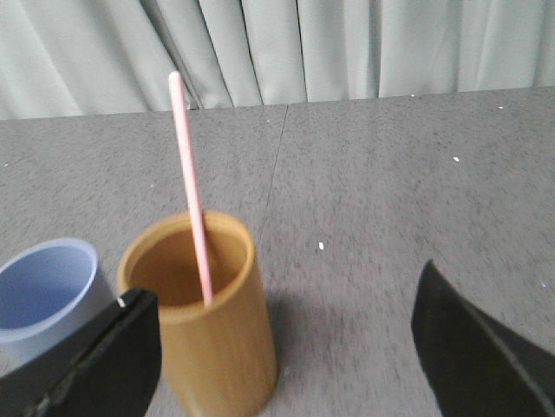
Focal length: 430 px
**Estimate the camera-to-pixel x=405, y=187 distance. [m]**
Close to 0.482 meters.

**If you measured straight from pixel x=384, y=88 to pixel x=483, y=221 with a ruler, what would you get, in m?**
Around 0.288 meters.

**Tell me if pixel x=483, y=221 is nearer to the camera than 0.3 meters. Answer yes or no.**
no

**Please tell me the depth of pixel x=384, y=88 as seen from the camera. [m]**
Maybe 0.642 meters.

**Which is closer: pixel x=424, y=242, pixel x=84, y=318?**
Pixel x=84, y=318, by the look of it.

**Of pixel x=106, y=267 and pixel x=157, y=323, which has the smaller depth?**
Going with pixel x=157, y=323.

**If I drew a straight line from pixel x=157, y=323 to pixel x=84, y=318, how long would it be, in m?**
Estimated: 0.189 meters.

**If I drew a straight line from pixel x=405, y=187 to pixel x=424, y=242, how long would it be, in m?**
They're about 0.088 meters apart.

